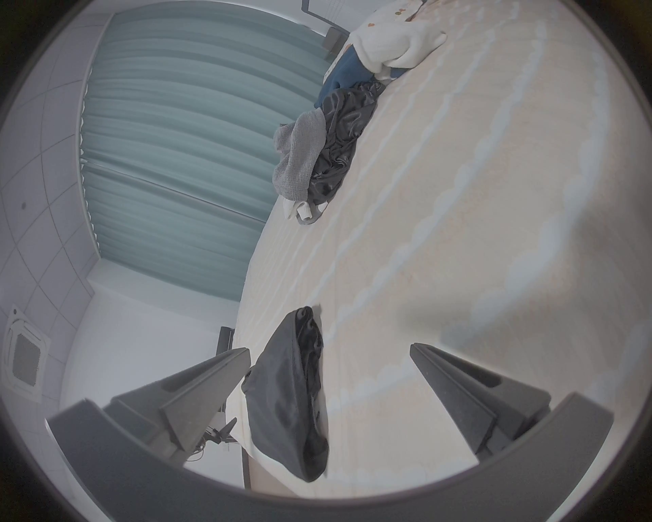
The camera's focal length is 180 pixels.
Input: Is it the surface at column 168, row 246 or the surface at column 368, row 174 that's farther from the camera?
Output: The surface at column 168, row 246.
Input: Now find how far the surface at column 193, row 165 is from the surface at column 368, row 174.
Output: 174.1 cm.
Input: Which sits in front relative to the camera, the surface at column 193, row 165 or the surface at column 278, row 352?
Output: The surface at column 278, row 352.
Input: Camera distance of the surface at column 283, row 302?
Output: 38.4 cm.
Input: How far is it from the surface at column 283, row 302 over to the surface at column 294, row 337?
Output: 18.1 cm.
